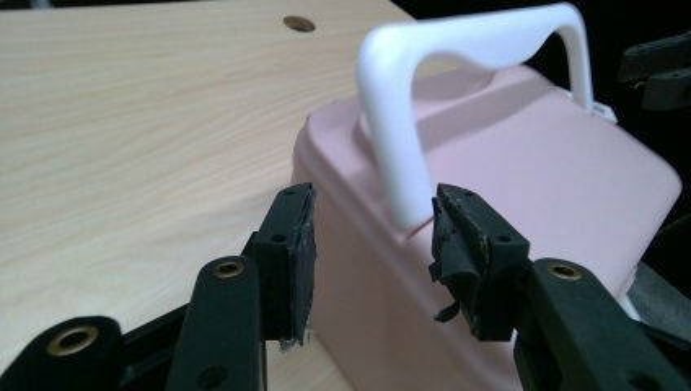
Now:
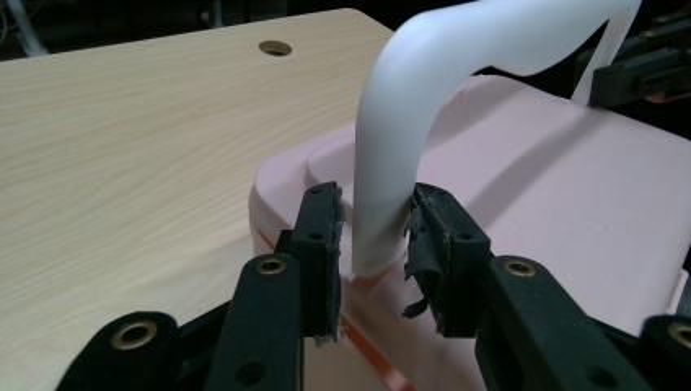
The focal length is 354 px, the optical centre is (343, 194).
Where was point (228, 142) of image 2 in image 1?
[253, 110]
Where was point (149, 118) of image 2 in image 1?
[175, 79]
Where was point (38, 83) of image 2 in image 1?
[65, 35]
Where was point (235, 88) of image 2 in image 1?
[259, 59]
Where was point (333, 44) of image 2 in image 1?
[355, 26]
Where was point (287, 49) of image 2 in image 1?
[310, 26]
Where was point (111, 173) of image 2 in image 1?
[138, 129]
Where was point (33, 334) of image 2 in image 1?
[65, 273]
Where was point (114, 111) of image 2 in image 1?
[141, 69]
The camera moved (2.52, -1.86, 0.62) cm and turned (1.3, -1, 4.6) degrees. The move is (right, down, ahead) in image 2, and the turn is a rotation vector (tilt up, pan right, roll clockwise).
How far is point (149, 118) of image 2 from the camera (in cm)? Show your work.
Match in image 1: (175, 79)
Lens distortion: small
With the camera's turn undone = (175, 79) rotated by (-1.3, 1, -4.6) degrees = (175, 102)
Shift in x = 175 − 149 = 26 px
Pixels from centre = 175 − 343 = -168 px
Depth = (focal length × move right − pixels from centre × move ahead) ÷ shift = (354 × 2.52 − (-168) × 0.62) ÷ 26 = (892.08 − (-104.16)) ÷ 26 = 996.24 ÷ 26 = 38.3 cm
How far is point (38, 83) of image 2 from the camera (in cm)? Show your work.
Match in image 1: (65, 35)
Lens distortion: small
With the camera's turn undone = (65, 35) rotated by (-1.3, 1, -4.6) degrees = (66, 69)
Shift in x = 66 − 38 = 28 px
Pixels from centre = 66 − 343 = -277 px
Depth = (focal length × move right − pixels from centre × move ahead) ÷ shift = (354 × 2.52 − (-277) × 0.62) ÷ 28 = (892.08 − (-171.74)) ÷ 28 = 1063.82 ÷ 28 = 38.0 cm
